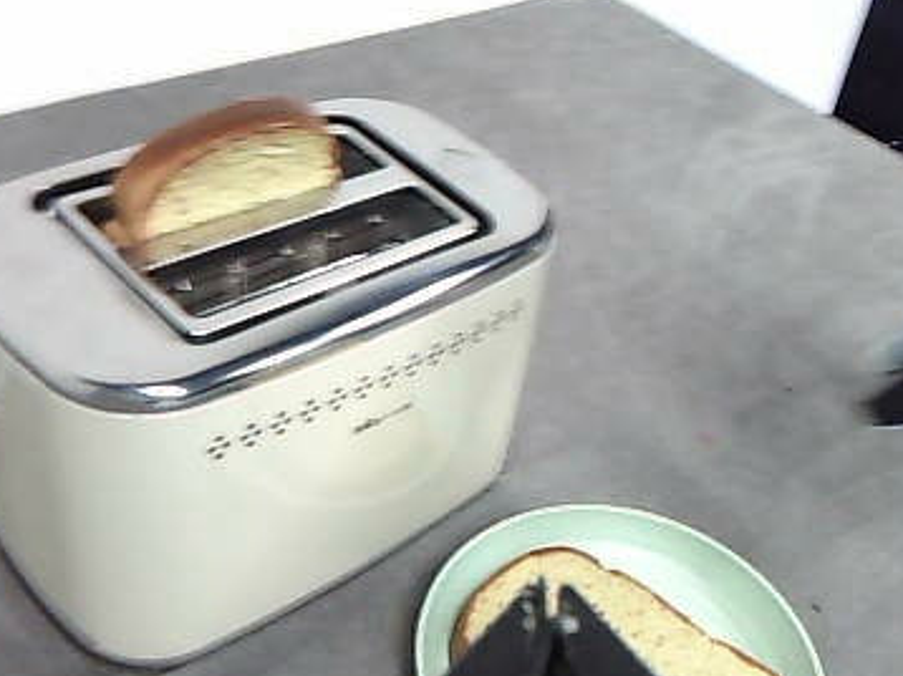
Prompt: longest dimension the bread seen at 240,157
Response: 3.7 inches

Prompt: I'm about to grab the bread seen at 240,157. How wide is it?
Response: 1.6 inches

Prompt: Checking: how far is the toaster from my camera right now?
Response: 16.8 inches

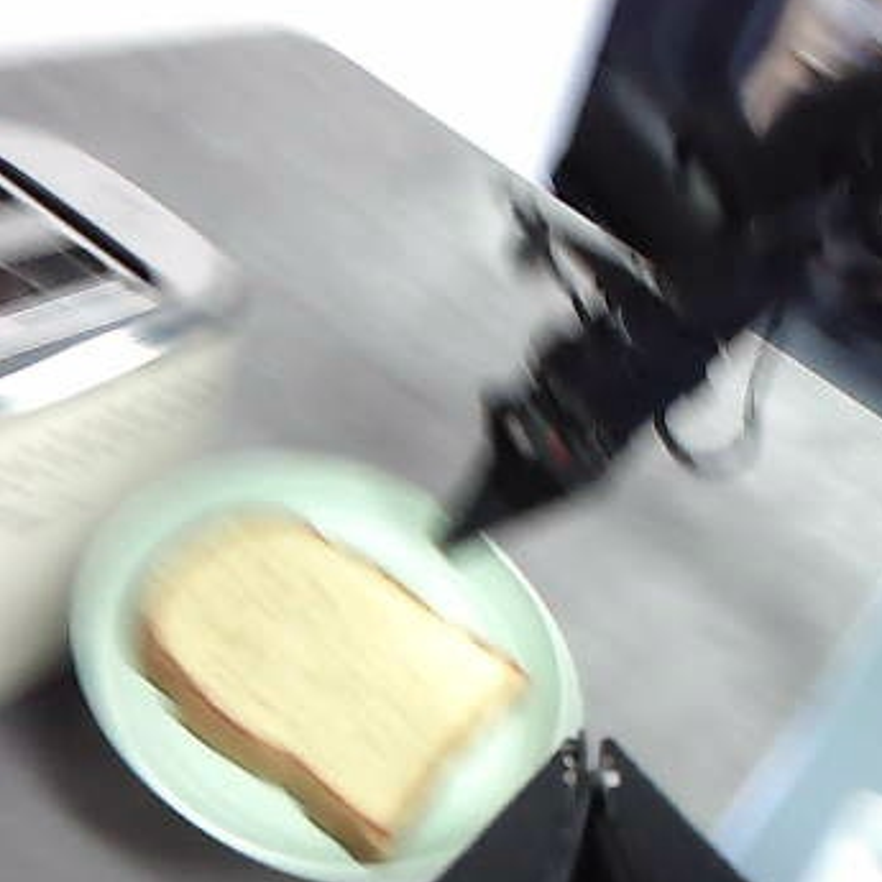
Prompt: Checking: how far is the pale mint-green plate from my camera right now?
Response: 22.8 inches

